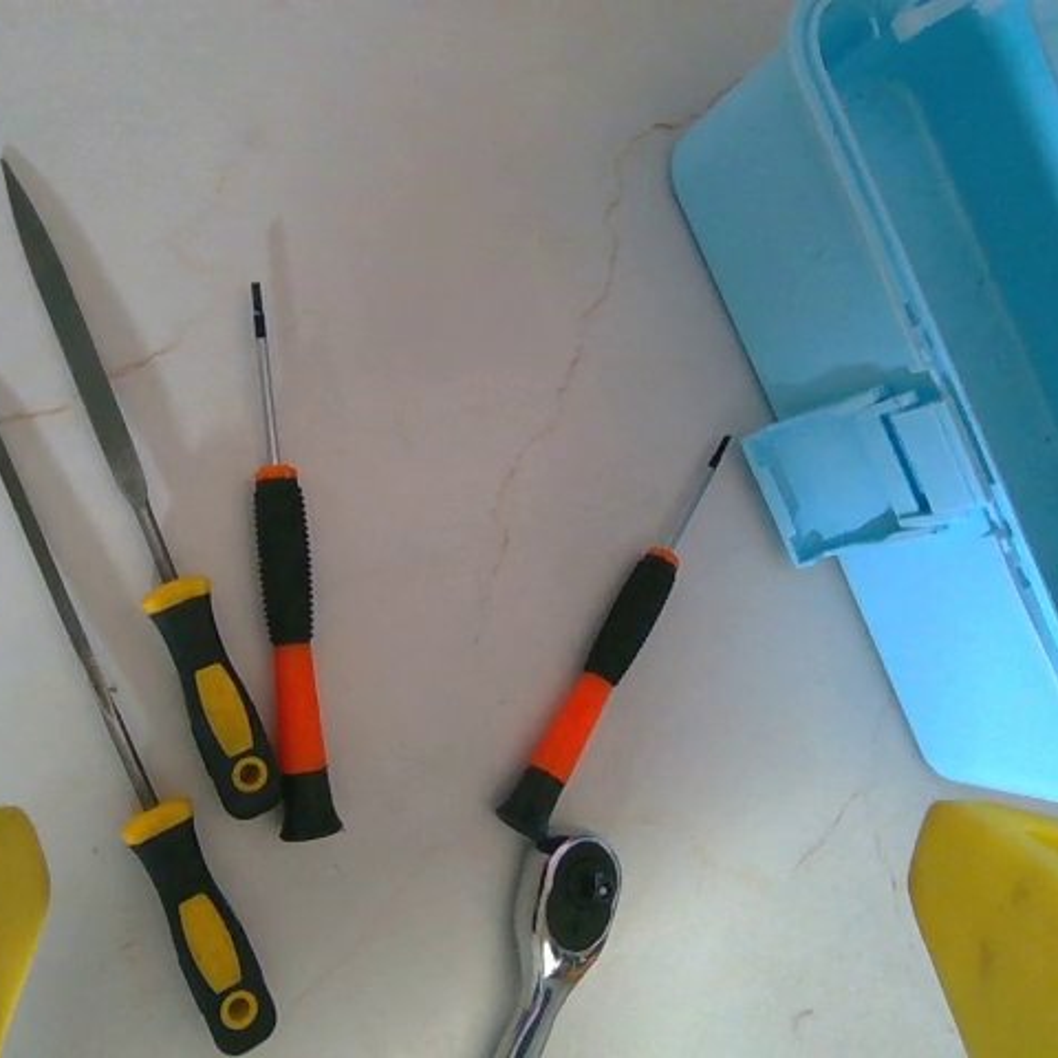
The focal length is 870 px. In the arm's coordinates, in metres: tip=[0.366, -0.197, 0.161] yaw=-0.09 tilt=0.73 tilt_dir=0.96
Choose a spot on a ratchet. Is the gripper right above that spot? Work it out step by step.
Ratchet: pixel (558, 913)
Spot straight below the gripper: (258, 756)
Gap right in the image ≈ 0.080 m
Gap up in the image ≈ -0.045 m
Image right, in the arm's axes = (cos(yaw), sin(yaw)) = (cos(-0.09), sin(-0.09)) = (0.996, -0.090)
Image up, in the arm's axes = (-sin(yaw), cos(yaw)) = (0.090, 0.996)
Move = gap right × image right + gap up × image up = 0.080 × (0.996, -0.090) + (-0.045) × (0.090, 0.996) = (0.076, -0.052) m
New position = tip + move = (0.366, -0.197) + (0.076, -0.052) = (0.442, -0.249) m
Distance to move = √(0.076² + (-0.052)²) = 0.092 m
Lined up (within 0.02 m)? 0.092 ≥ 0.02, so no
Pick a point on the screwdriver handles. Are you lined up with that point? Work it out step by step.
Screwdriver handles: pixel (294, 662)
Spot straight below the gripper: (258, 756)
Gap right in the image ≈ 0.009 m
Gap up in the image ≈ 0.022 m
Image right, in the arm's axes = (cos(yaw), sin(yaw)) = (cos(-0.09), sin(-0.09)) = (0.996, -0.090)
Image up, in the arm's axes = (-sin(yaw), cos(yaw)) = (0.090, 0.996)
Move = gap right × image right + gap up × image up = 0.009 × (0.996, -0.090) + 0.022 × (0.090, 0.996) = (0.011, 0.021) m
New position = tip + move = (0.366, -0.197) + (0.011, 0.021) = (0.377, -0.176) m
Distance to move = √(0.011² + 0.021²) = 0.024 m
Lined up (within 0.02 m)? 0.024 ≥ 0.02, so no
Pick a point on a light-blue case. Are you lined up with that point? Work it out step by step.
Light-blue case: pixel (790, 267)
Spot straight below the gripper: (258, 756)
Gap right in the image ≈ 0.151 m
Gap up in the image ≈ 0.140 m
Image right, in the arm's axes = (cos(yaw), sin(yaw)) = (cos(-0.09), sin(-0.09)) = (0.996, -0.090)
Image up, in the arm's axes = (-sin(yaw), cos(yaw)) = (0.090, 0.996)
Move = gap right × image right + gap up × image up = 0.151 × (0.996, -0.090) + 0.140 × (0.090, 0.996) = (0.163, 0.126) m
New position = tip + move = (0.366, -0.197) + (0.163, 0.126) = (0.529, -0.071) m
Distance to move = √(0.163² + 0.126²) = 0.206 m
Lined up (within 0.02 m)? 0.206 ≥ 0.02, so no
